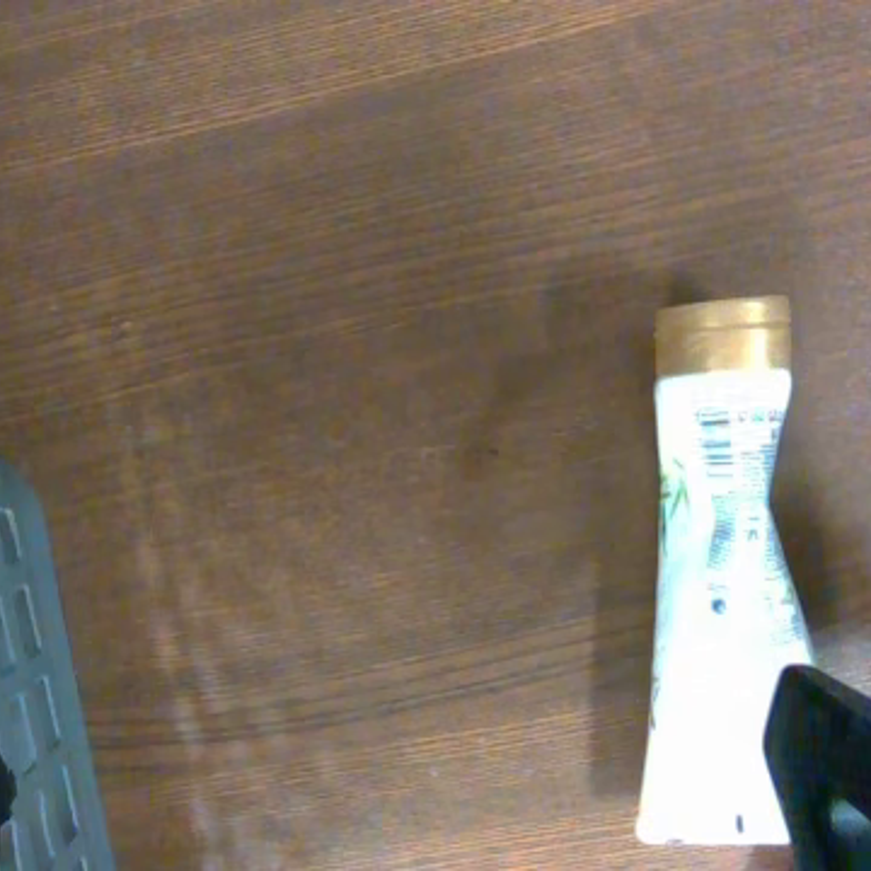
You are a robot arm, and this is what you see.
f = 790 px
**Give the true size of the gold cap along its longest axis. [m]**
It's 0.047m long.

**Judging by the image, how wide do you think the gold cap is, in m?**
I'd estimate 0.026m.

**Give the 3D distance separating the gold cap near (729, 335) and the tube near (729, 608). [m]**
Around 0.103m.

